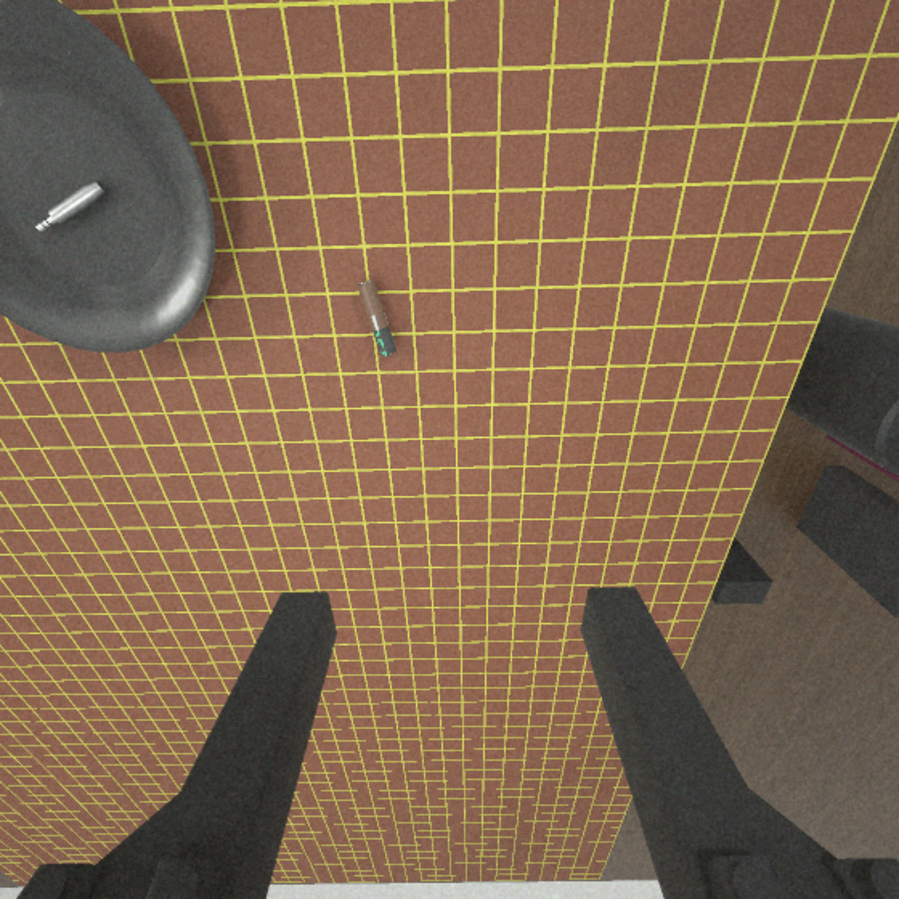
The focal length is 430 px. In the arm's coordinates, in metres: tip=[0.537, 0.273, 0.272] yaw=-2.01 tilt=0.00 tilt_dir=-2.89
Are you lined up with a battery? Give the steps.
Battery: pixel (376, 317)
Going straight down, the gripper lands at: (452, 343)
Offset right in the picture ≈ -0.045 m
Offset up in the picture ≈ 0.020 m
Picture right, in the arm's axes = (cos(yaw), sin(yaw)) = (cos(-2.01), sin(-2.01)) = (-0.425, -0.905)
Picture up, in the arm's axes = (-sin(yaw), cos(yaw)) = (0.905, -0.425)
Move = offset right × picture right + offset up × picture up = -0.045 × (-0.425, -0.905) + 0.020 × (0.905, -0.425) = (0.037, 0.032) m
Goal = tip + move = (0.537, 0.273) + (0.037, 0.032) = (0.574, 0.305) m
Length of the move = √(0.037² + 0.032²) = 0.049 m
Lined up (within 0.02 m)? 0.049 ≥ 0.02, so no
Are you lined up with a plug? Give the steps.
Plug: pixel (74, 204)
Going straight down, the gripper lands at: (452, 343)
Offset right in the picture ≈ -0.197 m
Offset up in the picture ≈ 0.081 m
Picture right, in the arm's axes = (cos(yaw), sin(yaw)) = (cos(-2.01), sin(-2.01)) = (-0.425, -0.905)
Picture up, in the arm's axes = (-sin(yaw), cos(yaw)) = (0.905, -0.425)
Move = offset right × picture right + offset up × picture up = -0.197 × (-0.425, -0.905) + 0.081 × (0.905, -0.425) = (0.157, 0.144) m
Goal = tip + move = (0.537, 0.273) + (0.157, 0.144) = (0.694, 0.417) m
Length of the move = √(0.157² + 0.144²) = 0.213 m
Lined up (within 0.02 m)? 0.213 ≥ 0.02, so no
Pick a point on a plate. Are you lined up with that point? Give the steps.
Plate: pixel (74, 142)
Going straight down, the gripper lands at: (452, 343)
Offset right in the picture ≈ -0.191 m
Offset up in the picture ≈ 0.108 m
Picture right, in the arm's axes = (cos(yaw), sin(yaw)) = (cos(-2.01), sin(-2.01)) = (-0.425, -0.905)
Picture up, in the arm's axes = (-sin(yaw), cos(yaw)) = (0.905, -0.425)
Move = offset right × picture right + offset up × picture up = -0.191 × (-0.425, -0.905) + 0.108 × (0.905, -0.425) = (0.179, 0.127) m
Goal = tip + move = (0.537, 0.273) + (0.179, 0.127) = (0.716, 0.400) m
Length of the move = √(0.179² + 0.127²) = 0.219 m
Lined up (within 0.02 m)? 0.219 ≥ 0.02, so no
